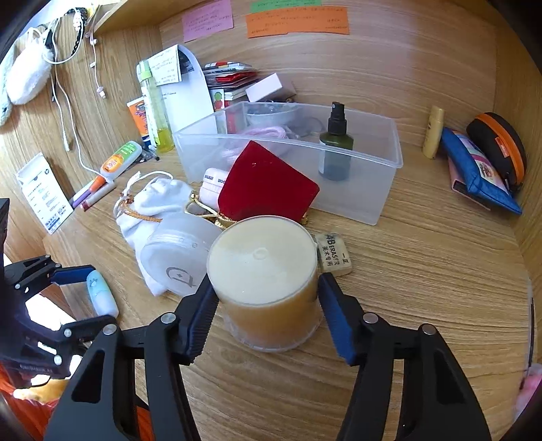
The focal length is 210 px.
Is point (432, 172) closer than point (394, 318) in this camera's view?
No

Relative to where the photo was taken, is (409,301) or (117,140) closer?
(409,301)

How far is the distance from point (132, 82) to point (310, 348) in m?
0.600

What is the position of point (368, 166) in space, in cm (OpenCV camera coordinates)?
(8.1, -4.8, 15.0)

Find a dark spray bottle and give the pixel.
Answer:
(335, 142)

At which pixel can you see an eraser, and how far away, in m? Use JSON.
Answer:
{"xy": [334, 256], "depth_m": 0.159}

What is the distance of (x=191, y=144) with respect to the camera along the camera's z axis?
0.229 metres

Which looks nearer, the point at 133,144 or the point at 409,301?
the point at 409,301

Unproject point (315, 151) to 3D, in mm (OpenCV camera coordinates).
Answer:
(40, -62, 166)

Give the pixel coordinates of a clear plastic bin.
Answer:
[359, 190]

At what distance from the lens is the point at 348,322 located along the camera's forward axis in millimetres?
71

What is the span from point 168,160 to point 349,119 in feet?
1.083

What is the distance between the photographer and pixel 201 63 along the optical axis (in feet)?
1.247

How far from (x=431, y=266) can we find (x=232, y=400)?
19.5cm

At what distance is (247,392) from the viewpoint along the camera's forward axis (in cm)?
10.0

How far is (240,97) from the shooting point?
34.3cm

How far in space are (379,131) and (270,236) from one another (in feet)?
0.846

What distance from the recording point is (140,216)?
15.9 centimetres

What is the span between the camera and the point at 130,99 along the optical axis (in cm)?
35.6

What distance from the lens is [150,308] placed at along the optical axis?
0.147 meters

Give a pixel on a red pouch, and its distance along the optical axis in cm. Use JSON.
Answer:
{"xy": [268, 183], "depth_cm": 17.4}
